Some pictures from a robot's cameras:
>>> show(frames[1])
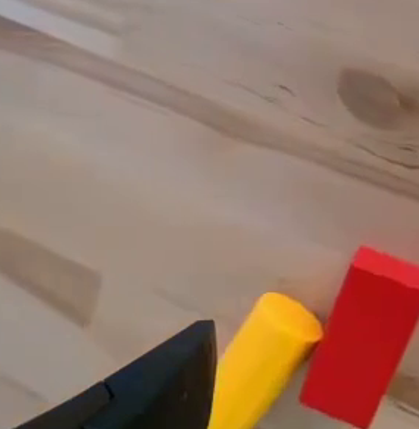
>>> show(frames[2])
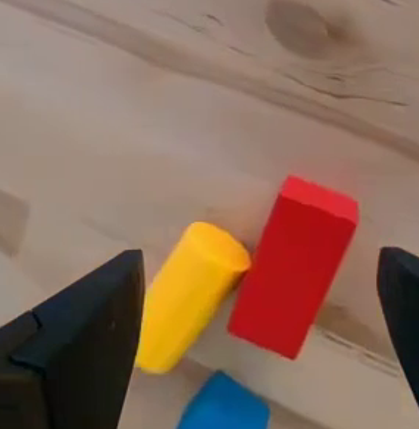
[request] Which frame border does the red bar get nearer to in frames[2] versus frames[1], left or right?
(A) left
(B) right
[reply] A
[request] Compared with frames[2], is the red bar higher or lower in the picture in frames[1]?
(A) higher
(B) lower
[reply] B
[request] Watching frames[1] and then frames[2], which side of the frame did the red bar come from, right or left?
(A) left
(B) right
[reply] B
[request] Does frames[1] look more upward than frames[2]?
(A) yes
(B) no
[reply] A
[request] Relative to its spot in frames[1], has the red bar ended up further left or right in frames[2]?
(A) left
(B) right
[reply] A
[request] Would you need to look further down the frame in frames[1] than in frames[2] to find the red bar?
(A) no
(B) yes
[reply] B
